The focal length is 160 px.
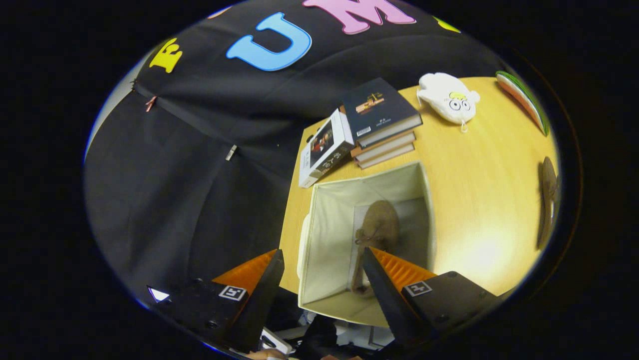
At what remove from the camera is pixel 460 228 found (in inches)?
9.68

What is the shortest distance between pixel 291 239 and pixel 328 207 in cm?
36.0

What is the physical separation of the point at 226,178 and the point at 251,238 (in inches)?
17.34

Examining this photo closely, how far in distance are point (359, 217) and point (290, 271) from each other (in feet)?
1.28

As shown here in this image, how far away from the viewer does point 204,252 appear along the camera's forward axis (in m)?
0.64

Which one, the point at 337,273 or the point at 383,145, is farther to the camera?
the point at 383,145

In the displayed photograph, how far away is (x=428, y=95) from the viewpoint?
300 mm

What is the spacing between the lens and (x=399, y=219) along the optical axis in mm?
351

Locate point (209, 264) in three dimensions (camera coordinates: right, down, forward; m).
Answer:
(-0.618, 0.485, 0.634)

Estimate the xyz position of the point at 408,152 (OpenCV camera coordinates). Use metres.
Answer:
(0.234, -0.106, 0.400)

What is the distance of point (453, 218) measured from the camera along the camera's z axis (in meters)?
0.27

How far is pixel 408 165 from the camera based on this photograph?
0.22 metres

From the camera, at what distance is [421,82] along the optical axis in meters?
0.32

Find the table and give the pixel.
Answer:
(479,200)

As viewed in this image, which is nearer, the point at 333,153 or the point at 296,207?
the point at 333,153

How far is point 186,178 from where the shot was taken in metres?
0.69

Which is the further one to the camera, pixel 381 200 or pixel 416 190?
pixel 381 200

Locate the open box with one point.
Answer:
[329,225]

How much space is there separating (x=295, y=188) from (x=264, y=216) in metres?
0.42
